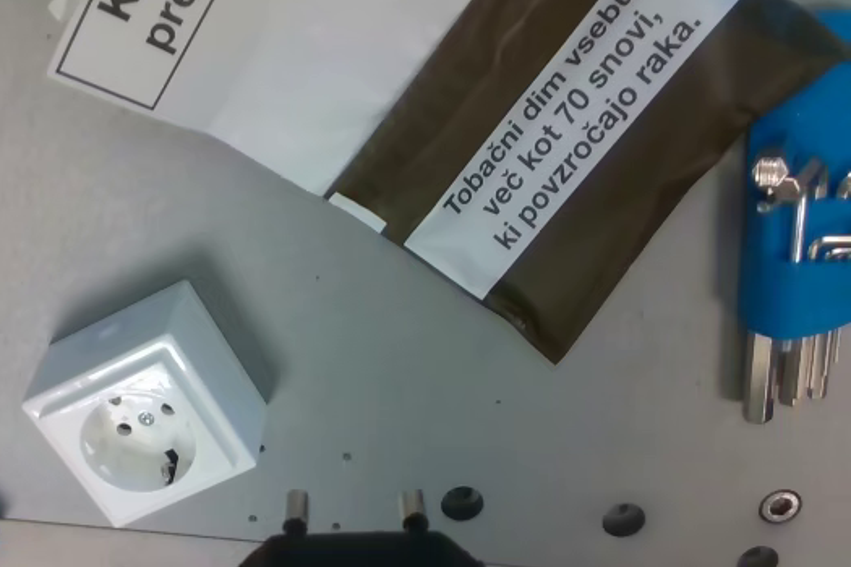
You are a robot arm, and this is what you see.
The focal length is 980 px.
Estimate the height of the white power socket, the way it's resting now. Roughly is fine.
Its top is 53 millimeters up.

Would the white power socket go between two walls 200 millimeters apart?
Yes.

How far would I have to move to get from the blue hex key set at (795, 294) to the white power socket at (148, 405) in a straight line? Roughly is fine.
I get 238 millimeters.

